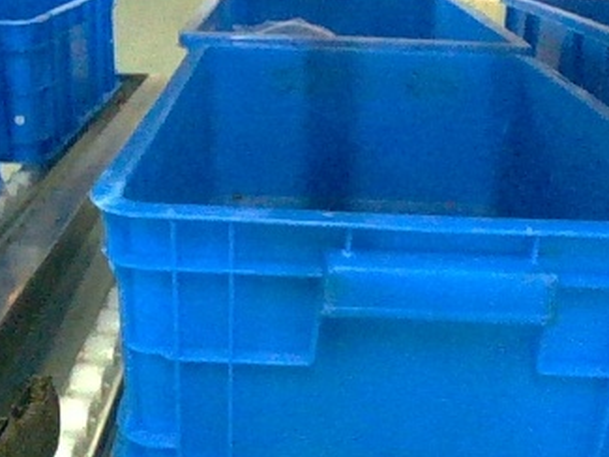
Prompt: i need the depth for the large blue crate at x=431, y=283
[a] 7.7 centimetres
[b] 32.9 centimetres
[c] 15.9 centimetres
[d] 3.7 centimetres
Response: [b]

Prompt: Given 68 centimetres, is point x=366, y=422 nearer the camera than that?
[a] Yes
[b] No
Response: [a]

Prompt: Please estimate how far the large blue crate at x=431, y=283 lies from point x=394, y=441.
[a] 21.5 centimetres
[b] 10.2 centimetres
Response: [b]

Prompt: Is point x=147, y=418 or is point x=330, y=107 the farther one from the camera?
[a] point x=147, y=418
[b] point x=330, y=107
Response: [b]

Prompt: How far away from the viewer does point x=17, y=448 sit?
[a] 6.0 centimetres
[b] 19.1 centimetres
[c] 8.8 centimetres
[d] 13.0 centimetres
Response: [c]

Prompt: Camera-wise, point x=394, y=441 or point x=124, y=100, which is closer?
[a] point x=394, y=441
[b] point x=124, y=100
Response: [a]

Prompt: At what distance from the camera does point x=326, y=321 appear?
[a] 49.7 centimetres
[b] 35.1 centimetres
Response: [b]

